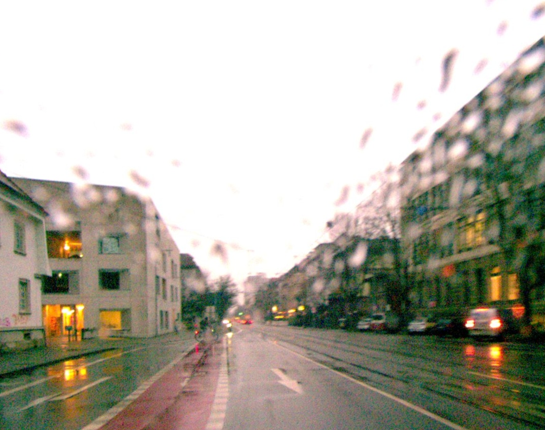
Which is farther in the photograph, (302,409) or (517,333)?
(517,333)

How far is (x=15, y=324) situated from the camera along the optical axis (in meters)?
24.7

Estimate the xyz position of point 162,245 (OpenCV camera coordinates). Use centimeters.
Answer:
(-1198, 362, 5290)

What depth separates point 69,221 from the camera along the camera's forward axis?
144ft

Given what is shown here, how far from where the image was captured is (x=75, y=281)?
142ft

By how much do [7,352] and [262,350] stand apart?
493 inches

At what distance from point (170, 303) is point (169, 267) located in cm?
440

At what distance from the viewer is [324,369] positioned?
1381 centimetres

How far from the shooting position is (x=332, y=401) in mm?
8434

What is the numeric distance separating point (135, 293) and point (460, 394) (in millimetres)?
38323

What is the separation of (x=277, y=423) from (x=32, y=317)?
79.8 ft

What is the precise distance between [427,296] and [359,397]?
42229 millimetres

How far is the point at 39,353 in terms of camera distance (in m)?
23.6

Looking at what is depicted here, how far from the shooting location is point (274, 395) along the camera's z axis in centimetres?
946

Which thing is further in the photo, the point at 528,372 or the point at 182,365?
the point at 182,365

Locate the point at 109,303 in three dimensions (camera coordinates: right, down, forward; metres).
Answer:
(-14.58, 8.19, 42.48)

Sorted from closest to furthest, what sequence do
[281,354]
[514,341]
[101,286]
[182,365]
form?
[182,365]
[281,354]
[514,341]
[101,286]

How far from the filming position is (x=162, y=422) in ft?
24.4

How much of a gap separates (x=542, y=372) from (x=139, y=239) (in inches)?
1491

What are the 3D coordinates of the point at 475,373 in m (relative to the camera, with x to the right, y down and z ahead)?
(5.43, 4.16, 11.34)

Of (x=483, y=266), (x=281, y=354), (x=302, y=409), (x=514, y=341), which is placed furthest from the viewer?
(x=483, y=266)

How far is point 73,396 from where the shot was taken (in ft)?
34.7

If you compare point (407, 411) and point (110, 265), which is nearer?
point (407, 411)
